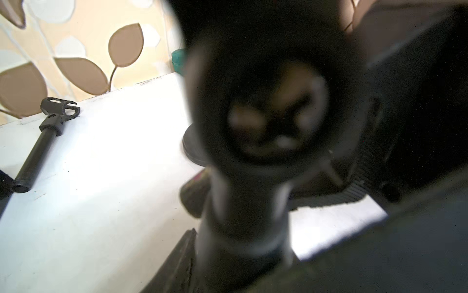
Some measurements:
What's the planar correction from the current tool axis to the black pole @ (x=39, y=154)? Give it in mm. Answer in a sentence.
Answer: The sideways and vertical offset from the gripper's axis to the black pole @ (x=39, y=154) is 281 mm left and 28 mm down.
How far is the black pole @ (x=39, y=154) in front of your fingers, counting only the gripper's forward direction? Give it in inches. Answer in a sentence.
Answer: The gripper's remaining advance to be level with the black pole @ (x=39, y=154) is 5.7 in.
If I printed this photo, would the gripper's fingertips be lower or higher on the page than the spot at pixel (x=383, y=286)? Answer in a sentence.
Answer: The gripper's fingertips are higher in the photo.
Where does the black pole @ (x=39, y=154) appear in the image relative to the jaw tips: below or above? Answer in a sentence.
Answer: The black pole @ (x=39, y=154) appears above the jaw tips in the image.
